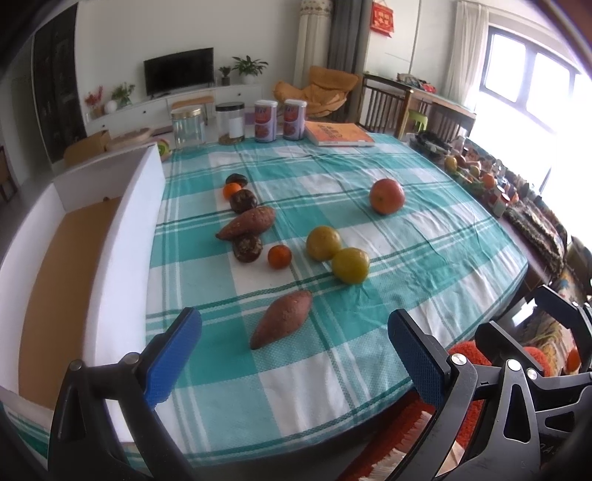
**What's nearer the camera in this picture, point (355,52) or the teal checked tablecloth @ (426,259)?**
the teal checked tablecloth @ (426,259)

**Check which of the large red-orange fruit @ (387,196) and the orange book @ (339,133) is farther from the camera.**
the orange book

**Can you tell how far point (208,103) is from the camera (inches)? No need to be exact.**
85 inches

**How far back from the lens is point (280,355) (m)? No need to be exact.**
0.23 metres

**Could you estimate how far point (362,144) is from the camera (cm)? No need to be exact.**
65 centimetres

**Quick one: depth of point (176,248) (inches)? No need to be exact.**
13 inches

